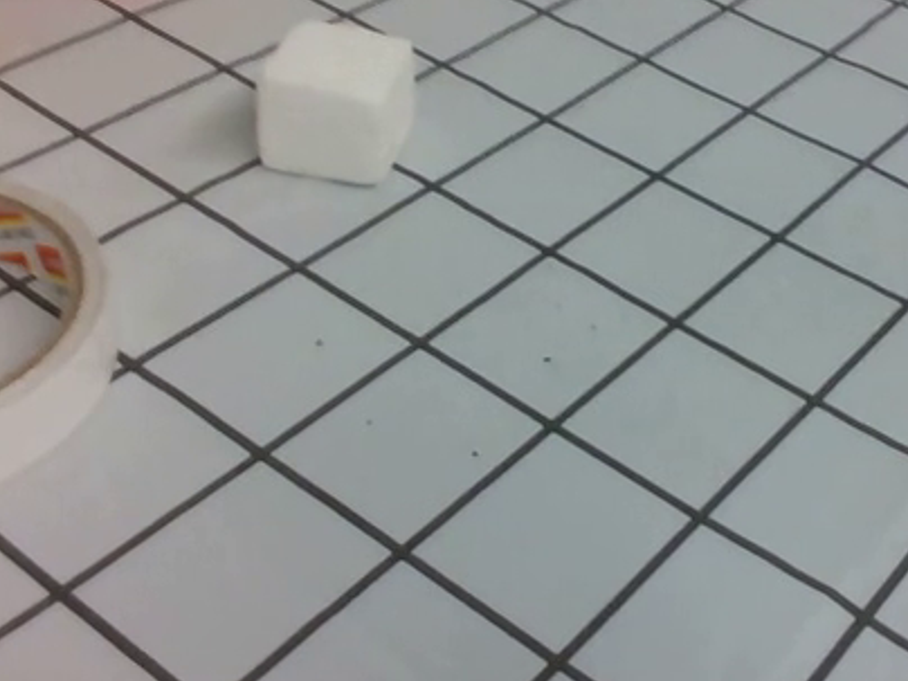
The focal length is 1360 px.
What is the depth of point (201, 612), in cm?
26.1
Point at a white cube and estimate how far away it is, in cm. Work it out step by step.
Position in the image: (338, 82)
Endpoints: (258, 88), (411, 114)
Apparent size = sqrt((411 - 258)**2 + (114 - 88)**2) = 155 px
Physical size ~ 4.3 cm
Distance = focal length * physical size / apparent size = 1360 * 4.3 / 155 = 37.7 cm
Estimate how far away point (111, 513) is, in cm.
27.8
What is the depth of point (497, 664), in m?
0.260
